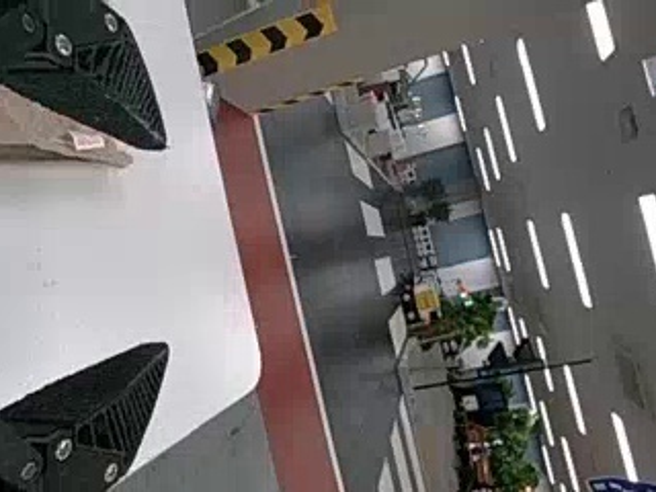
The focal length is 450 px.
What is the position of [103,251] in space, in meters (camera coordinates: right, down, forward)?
(-0.169, 0.004, 0.337)

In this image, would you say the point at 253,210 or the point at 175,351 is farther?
the point at 253,210

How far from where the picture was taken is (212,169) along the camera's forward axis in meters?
0.53

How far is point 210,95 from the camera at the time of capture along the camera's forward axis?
2148 mm

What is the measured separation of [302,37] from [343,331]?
2775mm

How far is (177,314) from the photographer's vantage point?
404mm

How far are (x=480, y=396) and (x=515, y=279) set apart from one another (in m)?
3.24

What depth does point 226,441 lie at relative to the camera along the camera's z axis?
1.89 meters

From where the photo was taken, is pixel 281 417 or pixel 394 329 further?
pixel 394 329

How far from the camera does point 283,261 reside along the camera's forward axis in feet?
10.50

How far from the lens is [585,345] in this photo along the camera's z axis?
649.8cm

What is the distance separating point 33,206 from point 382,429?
15.901ft

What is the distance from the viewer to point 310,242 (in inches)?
153.82

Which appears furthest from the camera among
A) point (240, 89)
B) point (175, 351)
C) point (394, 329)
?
point (394, 329)

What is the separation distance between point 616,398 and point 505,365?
137.8 cm

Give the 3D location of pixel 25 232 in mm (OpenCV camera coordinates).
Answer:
(-189, -8, 280)

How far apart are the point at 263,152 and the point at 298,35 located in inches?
48.64

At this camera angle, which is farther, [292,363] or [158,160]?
[292,363]

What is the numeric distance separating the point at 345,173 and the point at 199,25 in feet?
13.75

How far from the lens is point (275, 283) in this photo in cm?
295.8

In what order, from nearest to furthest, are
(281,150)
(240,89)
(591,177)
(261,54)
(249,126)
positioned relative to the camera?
1. (261,54)
2. (240,89)
3. (249,126)
4. (281,150)
5. (591,177)

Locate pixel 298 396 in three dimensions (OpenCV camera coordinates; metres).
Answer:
(-0.189, 0.963, 2.850)

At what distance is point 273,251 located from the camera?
3.07m
